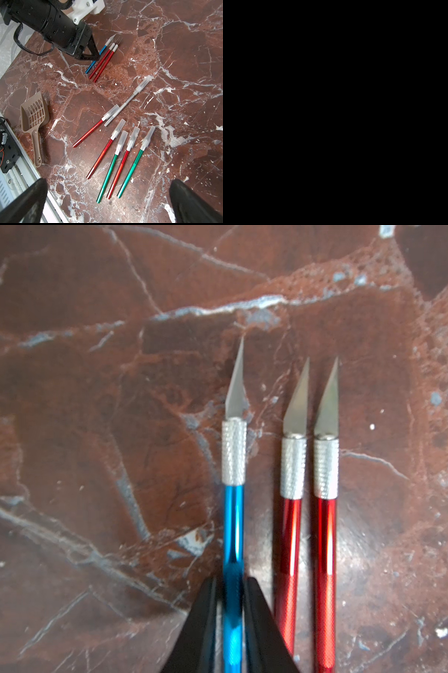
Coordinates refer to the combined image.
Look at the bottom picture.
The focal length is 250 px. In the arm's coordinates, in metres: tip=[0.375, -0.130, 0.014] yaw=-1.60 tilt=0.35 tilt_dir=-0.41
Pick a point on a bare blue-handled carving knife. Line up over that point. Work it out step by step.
Bare blue-handled carving knife: pixel (233, 527)
Spot straight below the gripper: (230, 590)
Gap right in the image ≈ 0.000 m
Gap up in the image ≈ 0.024 m
Image right, in the arm's axes = (cos(yaw), sin(yaw)) = (cos(-1.60), sin(-1.60)) = (-0.029, -1.000)
Image up, in the arm's axes = (-sin(yaw), cos(yaw)) = (1.000, -0.029)
Move = gap right * image right + gap up * image up = 0.000 * (-0.029, -1.000) + 0.024 * (1.000, -0.029) = (0.024, -0.001) m
New position = tip + move = (0.375, -0.130) + (0.024, -0.001) = (0.399, -0.131) m
Length of the move = sqrt(0.024^2 + (-0.001)^2) = 0.024 m
Lined up before the move (within 0.02 m)? 0.024 >= 0.02, so no
